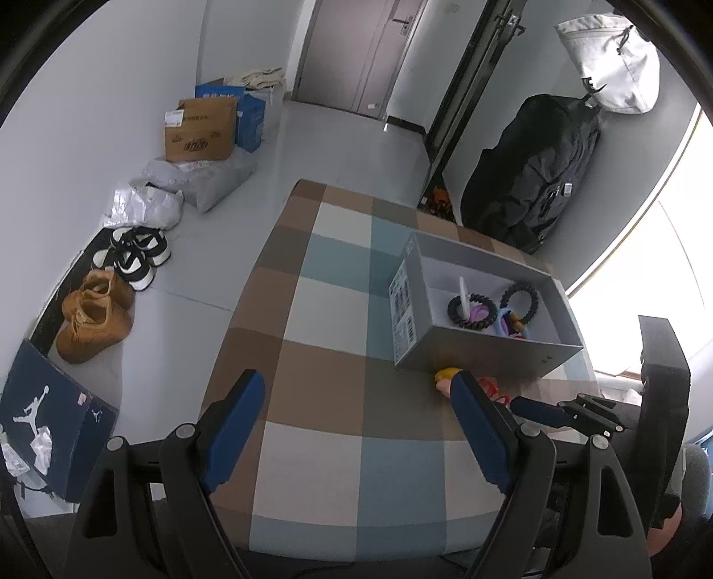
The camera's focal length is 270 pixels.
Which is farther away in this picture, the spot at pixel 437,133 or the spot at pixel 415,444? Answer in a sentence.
That would be the spot at pixel 437,133.
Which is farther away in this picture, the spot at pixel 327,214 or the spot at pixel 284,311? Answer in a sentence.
That would be the spot at pixel 327,214.
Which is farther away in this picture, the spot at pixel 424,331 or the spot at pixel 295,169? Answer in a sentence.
That would be the spot at pixel 295,169.
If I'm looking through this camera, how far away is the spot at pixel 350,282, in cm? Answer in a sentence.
It's 24.4 centimetres away.
